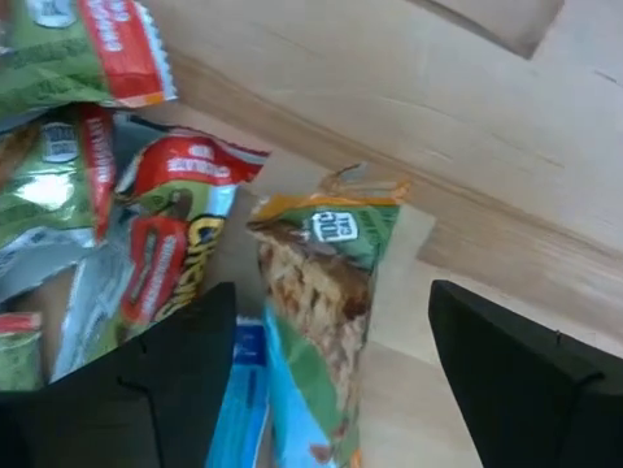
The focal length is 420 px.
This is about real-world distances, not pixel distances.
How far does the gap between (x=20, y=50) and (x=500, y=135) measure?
10.8cm

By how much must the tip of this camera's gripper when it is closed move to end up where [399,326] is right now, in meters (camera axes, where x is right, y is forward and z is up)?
(0.018, 0.018, -0.010)

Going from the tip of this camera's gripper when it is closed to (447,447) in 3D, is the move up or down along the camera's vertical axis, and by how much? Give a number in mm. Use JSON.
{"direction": "down", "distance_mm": 55}

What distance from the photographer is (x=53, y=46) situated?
3.26 inches

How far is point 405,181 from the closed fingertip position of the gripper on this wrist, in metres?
0.035

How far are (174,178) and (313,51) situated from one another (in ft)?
0.147

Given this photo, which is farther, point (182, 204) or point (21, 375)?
point (21, 375)

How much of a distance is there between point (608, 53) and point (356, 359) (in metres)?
0.093

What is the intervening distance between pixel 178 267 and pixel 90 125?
0.134 feet

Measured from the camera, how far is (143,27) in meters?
0.090

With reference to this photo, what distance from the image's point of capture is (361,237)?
102 millimetres

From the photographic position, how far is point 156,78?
0.308 ft

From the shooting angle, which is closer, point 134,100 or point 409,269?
point 134,100

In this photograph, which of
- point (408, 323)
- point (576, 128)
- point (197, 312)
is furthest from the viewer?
point (408, 323)

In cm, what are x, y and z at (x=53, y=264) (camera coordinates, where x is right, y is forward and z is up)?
(-7.2, 11.7, -0.9)

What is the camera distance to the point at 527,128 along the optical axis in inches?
4.11

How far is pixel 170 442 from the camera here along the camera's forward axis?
64mm

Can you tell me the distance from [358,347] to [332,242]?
2.8 cm

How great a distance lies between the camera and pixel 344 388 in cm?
10.9

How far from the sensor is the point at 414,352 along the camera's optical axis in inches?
5.16

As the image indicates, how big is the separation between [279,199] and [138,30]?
48mm

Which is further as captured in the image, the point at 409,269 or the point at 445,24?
the point at 409,269

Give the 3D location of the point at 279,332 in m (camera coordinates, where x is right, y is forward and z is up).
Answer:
(-0.008, 0.103, -0.024)

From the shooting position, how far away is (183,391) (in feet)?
0.226

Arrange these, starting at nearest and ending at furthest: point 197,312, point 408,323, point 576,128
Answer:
point 197,312 < point 576,128 < point 408,323

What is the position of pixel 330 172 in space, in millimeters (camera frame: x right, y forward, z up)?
(5, 111, 16)

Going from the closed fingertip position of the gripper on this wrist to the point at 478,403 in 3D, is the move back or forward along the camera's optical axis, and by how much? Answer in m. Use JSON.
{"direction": "back", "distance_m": 0.023}
